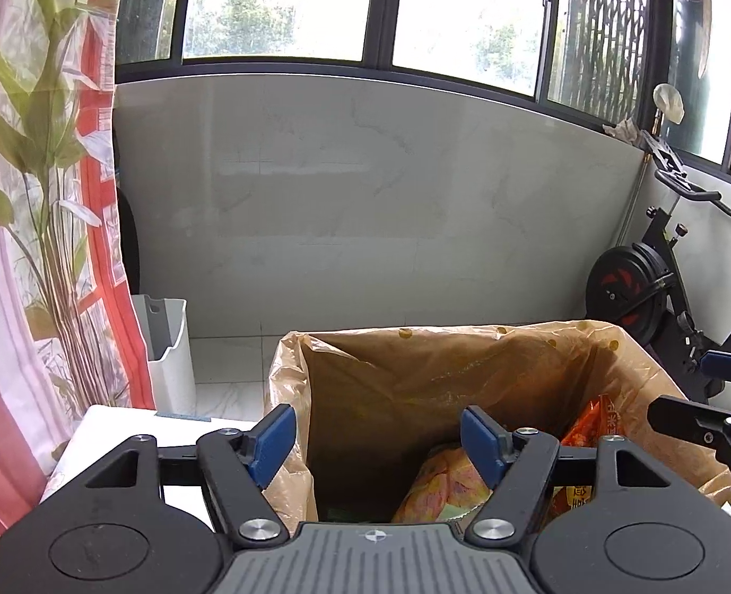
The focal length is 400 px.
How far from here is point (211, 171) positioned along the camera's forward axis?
122.8 cm

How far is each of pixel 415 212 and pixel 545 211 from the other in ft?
2.007

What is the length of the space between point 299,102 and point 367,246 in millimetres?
590

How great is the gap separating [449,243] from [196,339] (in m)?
1.090

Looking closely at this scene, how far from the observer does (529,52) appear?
4.524ft

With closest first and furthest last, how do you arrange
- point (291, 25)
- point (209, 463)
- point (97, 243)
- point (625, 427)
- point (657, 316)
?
point (209, 463) < point (625, 427) < point (97, 243) < point (291, 25) < point (657, 316)

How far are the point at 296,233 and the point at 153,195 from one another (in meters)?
0.542

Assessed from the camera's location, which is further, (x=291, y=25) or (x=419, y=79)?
(x=419, y=79)

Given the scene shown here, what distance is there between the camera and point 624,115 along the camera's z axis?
1620 millimetres

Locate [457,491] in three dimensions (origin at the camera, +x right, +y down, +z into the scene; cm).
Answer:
(6.9, 14.6, 26.9)

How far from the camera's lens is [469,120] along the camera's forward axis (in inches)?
52.74

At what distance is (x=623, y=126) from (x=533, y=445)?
204.6cm

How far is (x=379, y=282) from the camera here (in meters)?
1.585

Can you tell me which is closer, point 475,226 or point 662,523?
point 662,523

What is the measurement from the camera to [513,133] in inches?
54.94

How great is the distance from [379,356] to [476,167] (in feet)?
4.340

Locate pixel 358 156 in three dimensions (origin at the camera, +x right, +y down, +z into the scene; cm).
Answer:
(-2.5, -48.9, 132.3)

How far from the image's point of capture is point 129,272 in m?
1.126

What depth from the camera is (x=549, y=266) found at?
1736 mm

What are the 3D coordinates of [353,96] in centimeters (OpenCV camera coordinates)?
(-4.5, -67.7, 122.0)

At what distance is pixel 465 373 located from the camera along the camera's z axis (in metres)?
0.316

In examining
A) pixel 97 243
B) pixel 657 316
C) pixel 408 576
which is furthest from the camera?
pixel 657 316

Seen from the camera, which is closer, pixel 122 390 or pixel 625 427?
pixel 625 427
